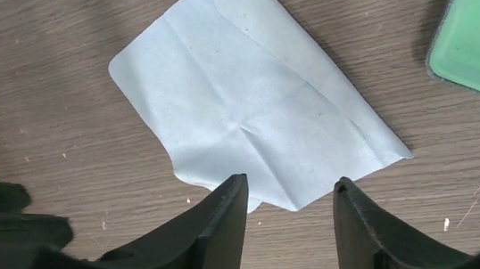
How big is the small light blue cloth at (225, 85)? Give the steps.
Real size ≈ 13.4 cm
Opposite edges: (164, 14), (320, 196)
Size in the image = √((320 − 164)² + (196 − 14)²) = 240 px
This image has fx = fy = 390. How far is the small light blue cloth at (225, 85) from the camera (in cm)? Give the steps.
Depth = focal length × real size / size in the image = 390 × 13.4 / 240 = 21.8 cm
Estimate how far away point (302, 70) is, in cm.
20.2
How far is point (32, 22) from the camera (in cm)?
23.2
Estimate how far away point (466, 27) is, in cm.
17.5
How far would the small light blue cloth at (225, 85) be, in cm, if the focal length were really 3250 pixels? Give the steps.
Depth = focal length × real size / size in the image = 3250 × 13.4 / 240 = 181.5 cm
